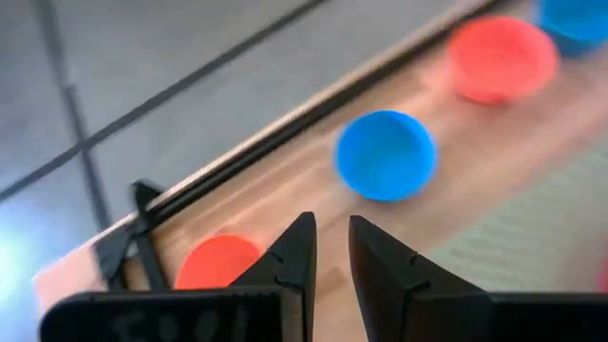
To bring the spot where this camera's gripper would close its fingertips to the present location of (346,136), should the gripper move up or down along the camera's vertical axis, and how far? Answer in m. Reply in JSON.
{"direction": "up", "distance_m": 0.067}

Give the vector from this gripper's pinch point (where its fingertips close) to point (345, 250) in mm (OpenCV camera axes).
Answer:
(39, 77, 278)

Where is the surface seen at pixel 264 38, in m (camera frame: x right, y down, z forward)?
(-0.235, -0.756, 1.711)

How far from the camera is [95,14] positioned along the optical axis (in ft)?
6.82

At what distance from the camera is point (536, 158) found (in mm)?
383

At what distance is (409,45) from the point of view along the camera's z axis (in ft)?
1.51

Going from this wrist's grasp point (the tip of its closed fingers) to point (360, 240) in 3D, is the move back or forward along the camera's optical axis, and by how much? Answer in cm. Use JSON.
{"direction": "back", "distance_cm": 2.3}

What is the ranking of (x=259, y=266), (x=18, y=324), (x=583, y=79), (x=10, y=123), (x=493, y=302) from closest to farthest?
1. (x=493, y=302)
2. (x=259, y=266)
3. (x=583, y=79)
4. (x=18, y=324)
5. (x=10, y=123)

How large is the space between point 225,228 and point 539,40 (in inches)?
19.11

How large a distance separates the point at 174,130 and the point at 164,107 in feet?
0.57

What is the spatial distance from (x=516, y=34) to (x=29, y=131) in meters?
2.40

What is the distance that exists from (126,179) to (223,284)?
1431 mm

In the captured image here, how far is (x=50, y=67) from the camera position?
6.525 feet

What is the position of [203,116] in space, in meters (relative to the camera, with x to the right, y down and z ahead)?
(-0.534, -0.299, 1.596)

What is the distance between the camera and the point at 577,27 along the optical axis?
1.414ft

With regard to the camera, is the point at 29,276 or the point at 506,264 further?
the point at 29,276

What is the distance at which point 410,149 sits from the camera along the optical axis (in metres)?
0.40

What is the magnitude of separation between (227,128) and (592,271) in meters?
1.48

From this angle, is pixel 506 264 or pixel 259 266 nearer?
pixel 259 266

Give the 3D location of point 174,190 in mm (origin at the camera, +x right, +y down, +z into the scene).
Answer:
(-197, 25, 457)

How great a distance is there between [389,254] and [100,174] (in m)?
1.89

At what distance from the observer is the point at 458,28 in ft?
1.52

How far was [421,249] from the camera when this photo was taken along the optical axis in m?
0.37

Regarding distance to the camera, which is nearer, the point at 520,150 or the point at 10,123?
the point at 520,150

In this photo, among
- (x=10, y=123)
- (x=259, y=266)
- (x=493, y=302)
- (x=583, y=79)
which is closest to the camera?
(x=493, y=302)

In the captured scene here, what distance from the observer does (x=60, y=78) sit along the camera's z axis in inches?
76.14

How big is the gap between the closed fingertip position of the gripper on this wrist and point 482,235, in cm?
18.5
